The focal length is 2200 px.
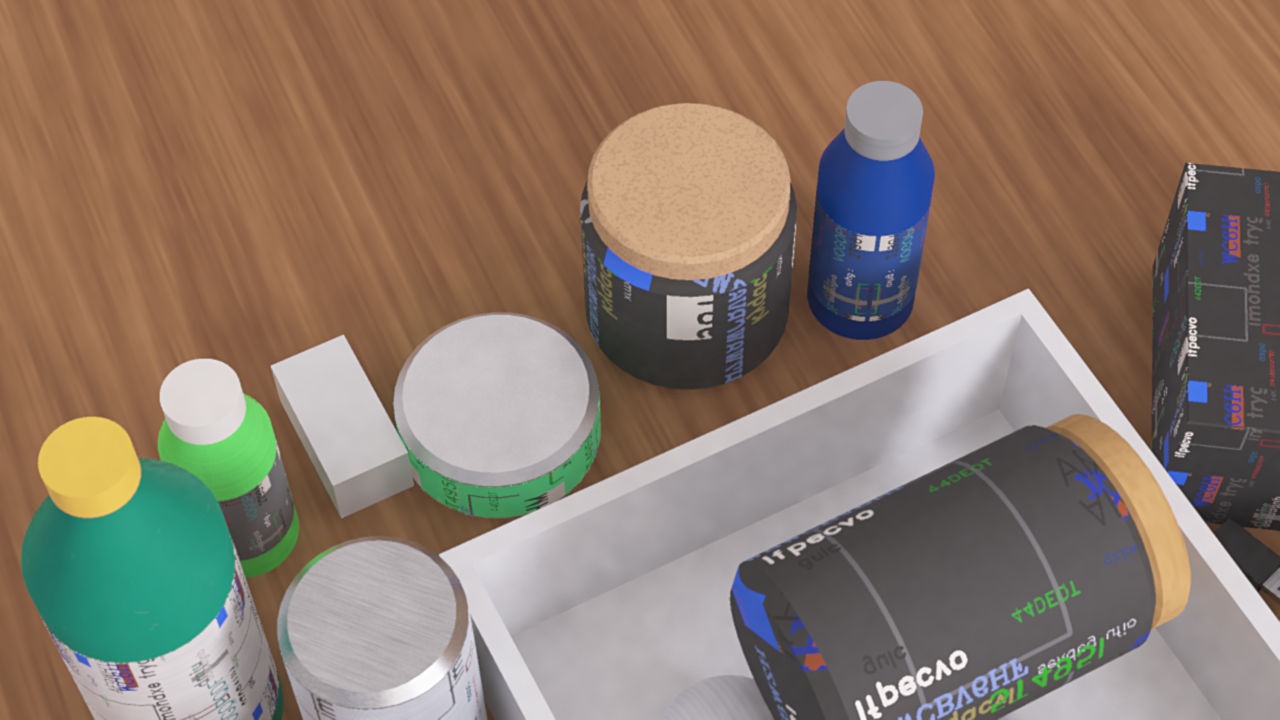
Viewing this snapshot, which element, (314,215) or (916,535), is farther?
(314,215)

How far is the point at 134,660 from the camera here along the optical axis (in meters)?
0.751

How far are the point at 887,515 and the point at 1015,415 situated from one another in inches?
7.06

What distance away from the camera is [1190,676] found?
87.0cm

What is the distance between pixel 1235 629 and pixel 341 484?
13.96 inches

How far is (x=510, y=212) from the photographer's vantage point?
100.2cm

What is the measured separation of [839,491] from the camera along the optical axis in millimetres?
917

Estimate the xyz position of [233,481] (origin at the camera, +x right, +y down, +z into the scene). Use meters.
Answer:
(-0.155, 0.046, 0.840)

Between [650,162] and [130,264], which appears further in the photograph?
[130,264]

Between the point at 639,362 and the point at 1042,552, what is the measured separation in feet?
0.783

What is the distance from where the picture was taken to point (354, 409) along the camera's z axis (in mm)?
913

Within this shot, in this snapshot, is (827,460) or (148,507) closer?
(148,507)

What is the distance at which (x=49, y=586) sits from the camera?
73.5cm

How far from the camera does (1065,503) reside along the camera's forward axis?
756mm

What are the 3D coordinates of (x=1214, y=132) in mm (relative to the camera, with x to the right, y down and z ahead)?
(267, -106, 1024)

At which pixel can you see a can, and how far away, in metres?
(498,414), 0.902 metres

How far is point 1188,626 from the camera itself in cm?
85.3

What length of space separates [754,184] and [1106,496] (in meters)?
0.211
